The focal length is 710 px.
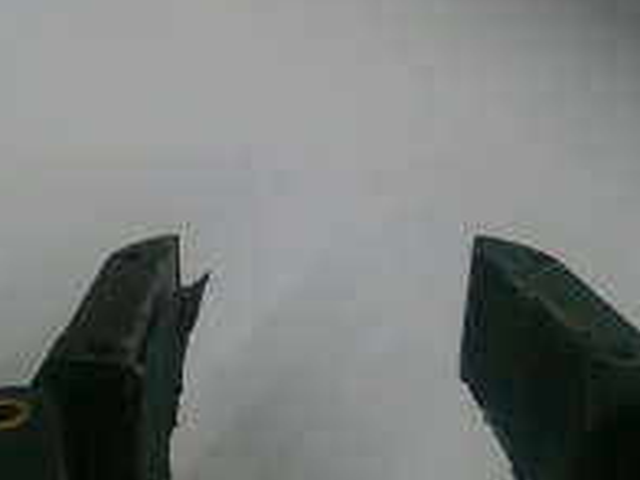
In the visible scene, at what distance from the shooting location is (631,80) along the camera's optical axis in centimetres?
28.9

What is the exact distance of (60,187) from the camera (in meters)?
0.185

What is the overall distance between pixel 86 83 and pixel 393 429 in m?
0.133

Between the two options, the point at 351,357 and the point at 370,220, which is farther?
the point at 370,220

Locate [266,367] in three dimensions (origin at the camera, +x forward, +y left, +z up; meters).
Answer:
(0.173, 0.013, -0.031)

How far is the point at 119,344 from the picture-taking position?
7.6 centimetres

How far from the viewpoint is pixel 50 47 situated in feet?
0.700

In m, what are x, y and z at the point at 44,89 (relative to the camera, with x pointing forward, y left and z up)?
(0.203, 0.081, 0.044)

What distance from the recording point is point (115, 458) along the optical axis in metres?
0.075

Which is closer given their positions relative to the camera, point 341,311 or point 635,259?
point 341,311

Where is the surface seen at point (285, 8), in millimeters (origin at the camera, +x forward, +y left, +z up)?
(255, 13, 83)

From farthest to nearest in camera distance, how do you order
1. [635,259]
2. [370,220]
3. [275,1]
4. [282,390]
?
[275,1], [635,259], [370,220], [282,390]

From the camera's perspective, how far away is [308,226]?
0.201 meters

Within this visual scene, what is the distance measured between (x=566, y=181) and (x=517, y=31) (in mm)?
76

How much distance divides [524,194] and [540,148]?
0.024 m

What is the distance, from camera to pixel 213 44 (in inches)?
9.23

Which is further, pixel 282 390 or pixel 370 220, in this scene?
pixel 370 220

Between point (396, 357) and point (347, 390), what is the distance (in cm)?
1.7

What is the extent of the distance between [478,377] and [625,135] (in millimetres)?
196

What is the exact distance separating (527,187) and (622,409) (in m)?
0.170

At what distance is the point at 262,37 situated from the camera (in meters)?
0.243

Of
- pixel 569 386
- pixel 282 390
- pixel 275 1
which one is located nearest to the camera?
pixel 569 386

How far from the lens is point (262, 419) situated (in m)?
0.165
